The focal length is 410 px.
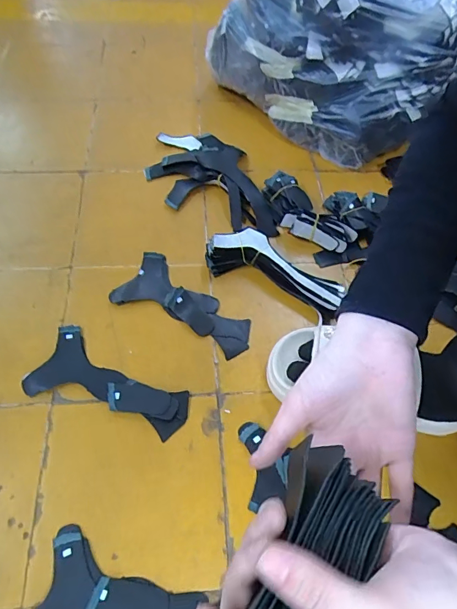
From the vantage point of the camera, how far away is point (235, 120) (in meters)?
0.755

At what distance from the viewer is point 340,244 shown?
61.7 cm

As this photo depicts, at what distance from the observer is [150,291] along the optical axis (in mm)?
574

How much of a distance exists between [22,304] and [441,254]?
50.4 cm

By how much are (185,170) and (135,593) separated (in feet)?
1.911

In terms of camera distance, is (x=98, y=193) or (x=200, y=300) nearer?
(x=200, y=300)

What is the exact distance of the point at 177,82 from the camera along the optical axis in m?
1.037

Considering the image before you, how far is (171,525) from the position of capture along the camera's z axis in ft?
1.432

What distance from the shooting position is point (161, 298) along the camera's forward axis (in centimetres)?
57.0

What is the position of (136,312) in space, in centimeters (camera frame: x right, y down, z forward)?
(-12.5, 1.1, 56.0)

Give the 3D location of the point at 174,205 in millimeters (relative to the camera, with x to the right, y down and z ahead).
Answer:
(-86, -159, 665)

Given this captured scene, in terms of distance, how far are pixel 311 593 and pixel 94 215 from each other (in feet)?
1.934

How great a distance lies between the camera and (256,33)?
0.658 metres

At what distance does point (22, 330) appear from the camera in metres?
0.537

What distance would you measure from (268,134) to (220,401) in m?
0.498

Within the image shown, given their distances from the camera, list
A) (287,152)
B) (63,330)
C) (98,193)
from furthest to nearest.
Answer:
(287,152)
(98,193)
(63,330)

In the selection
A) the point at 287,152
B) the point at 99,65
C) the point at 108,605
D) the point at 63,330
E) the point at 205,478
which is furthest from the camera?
the point at 99,65

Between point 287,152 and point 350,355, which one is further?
point 287,152

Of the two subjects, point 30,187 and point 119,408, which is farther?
point 30,187

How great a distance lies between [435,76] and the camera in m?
0.619

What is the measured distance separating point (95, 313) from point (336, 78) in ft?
1.675

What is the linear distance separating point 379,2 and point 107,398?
65.8 cm

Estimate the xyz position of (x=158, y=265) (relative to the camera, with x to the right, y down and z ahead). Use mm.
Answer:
(-100, -56, 594)
